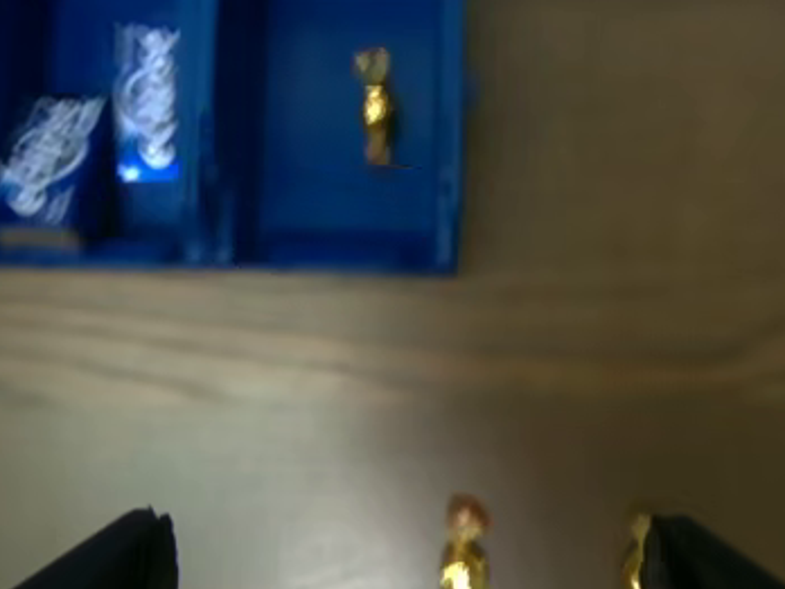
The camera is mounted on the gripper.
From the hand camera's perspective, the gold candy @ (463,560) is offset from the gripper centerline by 185 mm down.
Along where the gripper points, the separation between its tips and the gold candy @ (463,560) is 156 mm.
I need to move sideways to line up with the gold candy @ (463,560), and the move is 17 mm to the right.
